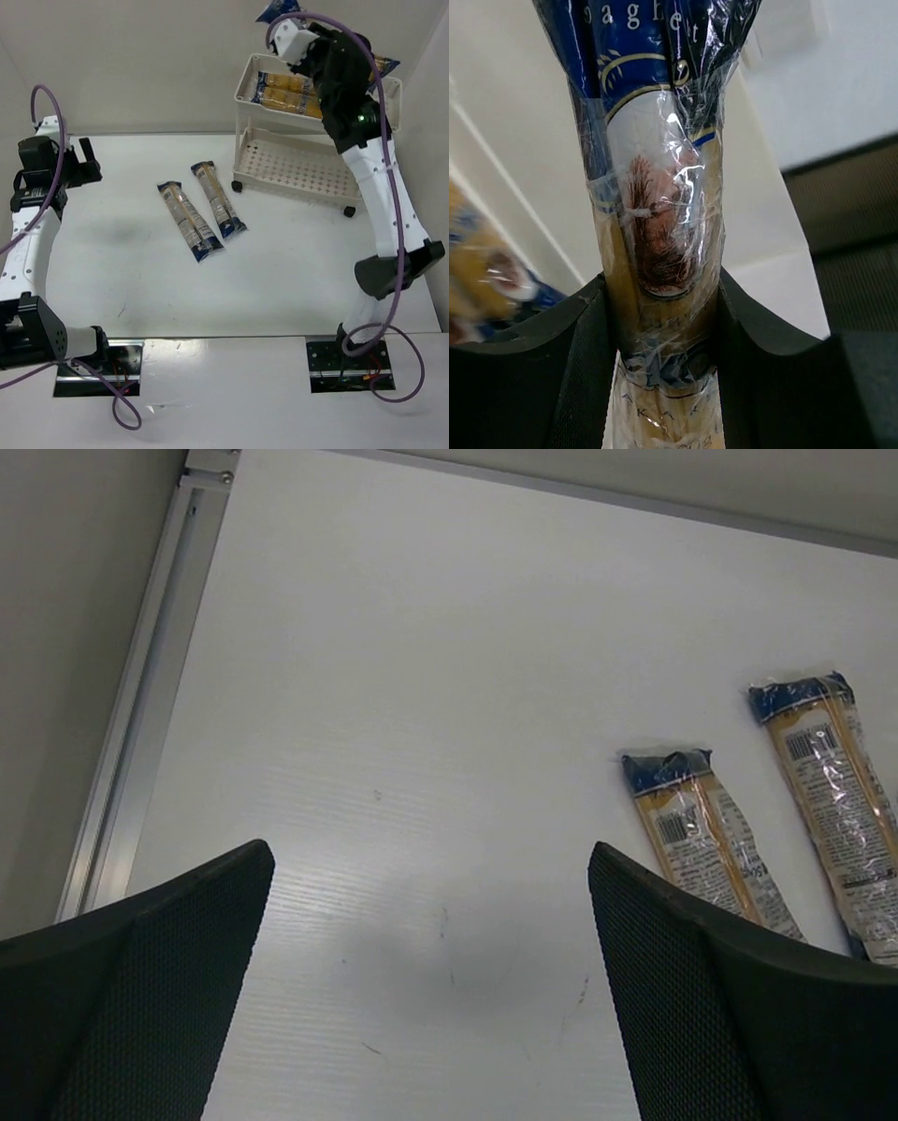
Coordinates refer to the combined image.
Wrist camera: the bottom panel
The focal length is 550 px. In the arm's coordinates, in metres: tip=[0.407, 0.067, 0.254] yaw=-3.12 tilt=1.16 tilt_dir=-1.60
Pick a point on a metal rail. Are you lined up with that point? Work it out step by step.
Metal rail: pixel (141, 714)
Spot straight below the gripper: (403, 907)
Offset right in the image ≈ -0.194 m
Offset up in the image ≈ 0.133 m
Image right, in the arm's axes = (cos(yaw), sin(yaw)) = (cos(-3.12), sin(-3.12)) = (-1.000, -0.022)
Image up, in the arm's axes = (-sin(yaw), cos(yaw)) = (0.022, -1.000)
Move = offset right * image right + offset up * image up = -0.194 * (-1.000, -0.022) + 0.133 * (0.022, -1.000) = (0.197, -0.129) m
Goal = tip + move = (0.407, 0.067) + (0.197, -0.129) = (0.604, -0.062) m
Length of the move = sqrt(0.197^2 + (-0.129)^2) = 0.235 m
Lined up (within 0.02 m)? 0.235 >= 0.02, so no
